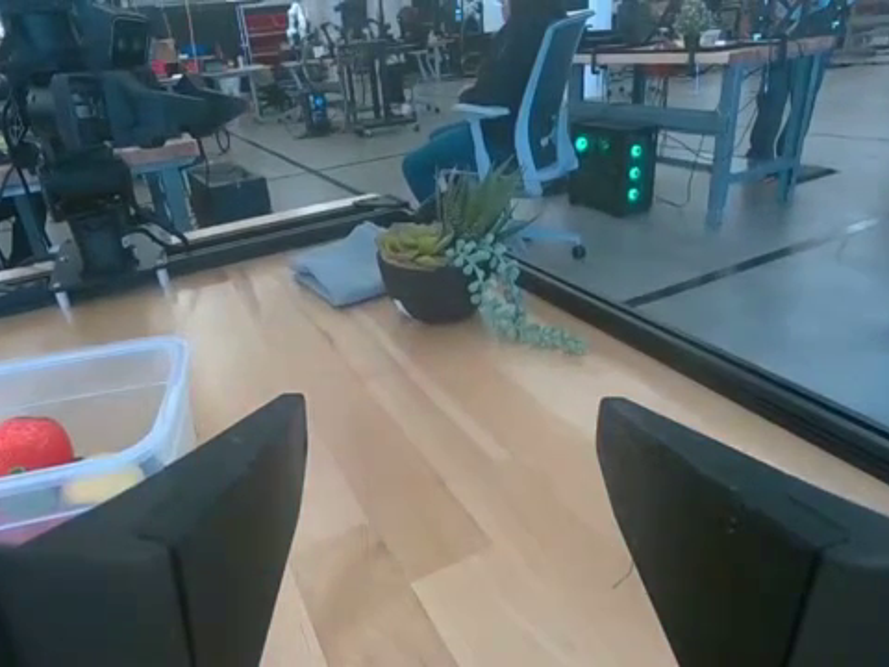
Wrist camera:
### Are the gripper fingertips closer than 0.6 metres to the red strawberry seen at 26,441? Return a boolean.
true

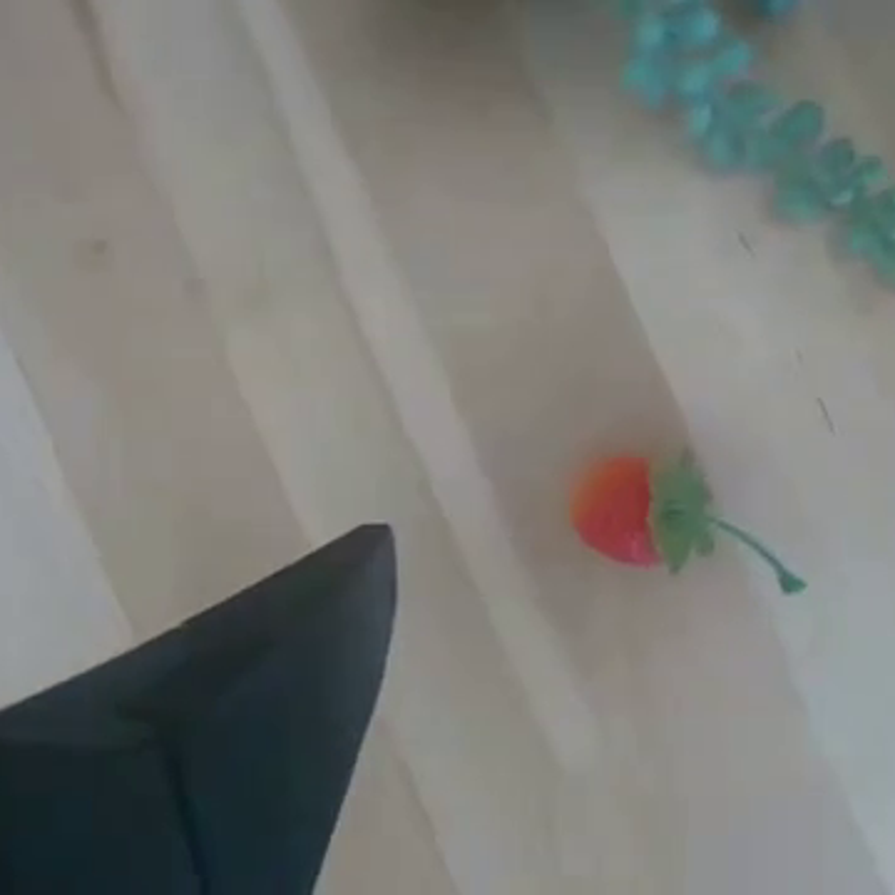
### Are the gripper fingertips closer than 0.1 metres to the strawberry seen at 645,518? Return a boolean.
true

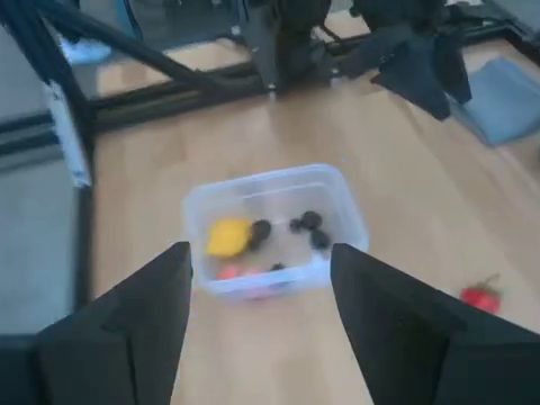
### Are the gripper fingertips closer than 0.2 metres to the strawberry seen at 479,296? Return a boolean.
false

